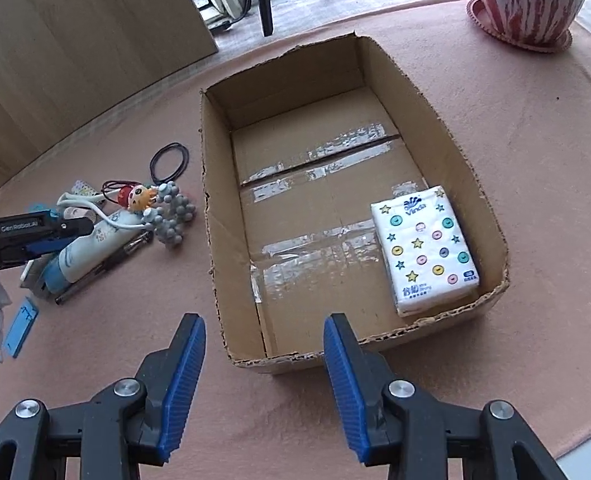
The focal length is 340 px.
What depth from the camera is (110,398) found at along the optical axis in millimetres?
68

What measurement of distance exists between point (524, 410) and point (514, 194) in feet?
0.541

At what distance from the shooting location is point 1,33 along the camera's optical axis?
0.315 meters

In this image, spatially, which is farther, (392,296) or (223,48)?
(223,48)

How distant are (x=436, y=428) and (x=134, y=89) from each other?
571 millimetres

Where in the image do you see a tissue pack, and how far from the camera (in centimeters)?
[427,249], 20.5 centimeters

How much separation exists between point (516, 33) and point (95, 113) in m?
0.630

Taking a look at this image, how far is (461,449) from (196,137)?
1.249 ft

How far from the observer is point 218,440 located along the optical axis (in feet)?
0.715

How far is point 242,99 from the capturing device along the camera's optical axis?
319 millimetres

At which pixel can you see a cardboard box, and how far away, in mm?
[351, 204], 272 mm

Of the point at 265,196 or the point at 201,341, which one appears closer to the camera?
the point at 201,341

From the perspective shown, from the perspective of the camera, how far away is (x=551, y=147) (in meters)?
0.245

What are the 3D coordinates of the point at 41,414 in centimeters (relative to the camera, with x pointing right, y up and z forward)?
(-5.9, -4.2, 5.8)

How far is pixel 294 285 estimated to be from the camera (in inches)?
9.93

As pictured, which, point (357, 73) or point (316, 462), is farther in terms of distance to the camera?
point (357, 73)

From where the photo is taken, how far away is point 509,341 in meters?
0.196

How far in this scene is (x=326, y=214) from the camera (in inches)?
10.78

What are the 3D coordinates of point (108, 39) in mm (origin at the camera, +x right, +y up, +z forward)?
(-272, 301, 395)
